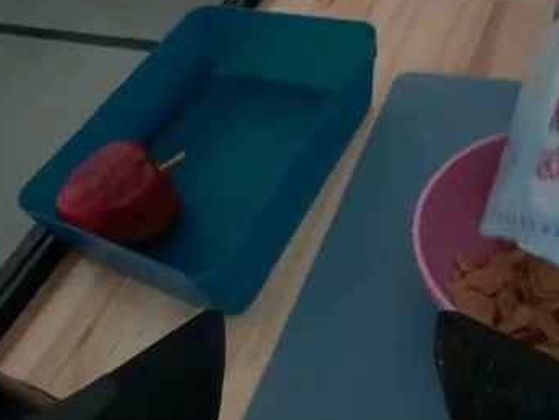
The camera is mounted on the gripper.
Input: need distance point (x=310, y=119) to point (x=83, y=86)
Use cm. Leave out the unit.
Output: 199.1
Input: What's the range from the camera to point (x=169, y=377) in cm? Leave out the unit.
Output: 7.2
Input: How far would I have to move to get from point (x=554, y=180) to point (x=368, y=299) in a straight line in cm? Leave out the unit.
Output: 17.0
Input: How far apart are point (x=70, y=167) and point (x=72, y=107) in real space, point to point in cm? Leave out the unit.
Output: 189.5
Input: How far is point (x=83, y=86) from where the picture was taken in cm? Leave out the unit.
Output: 221.9
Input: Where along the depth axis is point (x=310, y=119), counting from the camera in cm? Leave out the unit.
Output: 46.2
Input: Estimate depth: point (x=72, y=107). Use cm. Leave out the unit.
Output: 214.4
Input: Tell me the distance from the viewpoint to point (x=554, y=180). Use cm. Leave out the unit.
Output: 18.9
